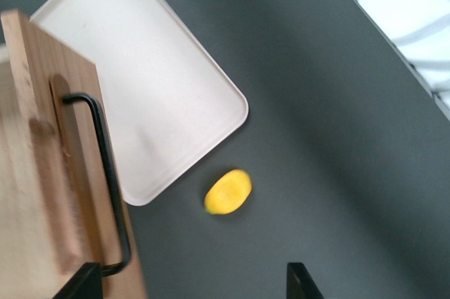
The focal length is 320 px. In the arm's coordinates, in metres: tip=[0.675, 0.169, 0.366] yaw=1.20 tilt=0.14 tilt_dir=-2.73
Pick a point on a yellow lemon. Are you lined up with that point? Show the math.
Yellow lemon: pixel (229, 192)
Going straight down, the gripper lands at: (228, 187)
Error right in the picture ≈ 0.002 m
Error up in the picture ≈ -0.007 m
Picture right, in the arm's axes = (cos(yaw), sin(yaw)) = (cos(1.20), sin(1.20)) = (0.362, 0.932)
Picture up, in the arm's axes = (-sin(yaw), cos(yaw)) = (-0.932, 0.362)
Move = error right · picture right + error up · picture up = 0.002 · (0.362, 0.932) + (-0.007) · (-0.932, 0.362) = (0.007, -0.001) m
Goal = tip + move = (0.675, 0.169) + (0.007, -0.001) = (0.682, 0.168) m
Distance to move = √(0.007² + (-0.001)²) = 0.007 m
Lined up (within 0.02 m)? 0.007 < 0.02, so yes
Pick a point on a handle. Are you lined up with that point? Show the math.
Handle: pixel (73, 98)
Going straight down, the gripper lands at: (228, 187)
Error right in the picture ≈ -0.127 m
Error up in the picture ≈ 0.107 m
Picture right, in the arm's axes = (cos(yaw), sin(yaw)) = (cos(1.20), sin(1.20)) = (0.362, 0.932)
Picture up, in the arm's axes = (-sin(yaw), cos(yaw)) = (-0.932, 0.362)
Move = error right · picture right + error up · picture up = -0.127 · (0.362, 0.932) + 0.107 · (-0.932, 0.362) = (-0.146, -0.080) m
Goal = tip + move = (0.675, 0.169) + (-0.146, -0.080) = (0.529, 0.089) m
Distance to move = √((-0.146)² + (-0.080)²) = 0.166 m
Lined up (within 0.02 m)? 0.166 ≥ 0.02, so no
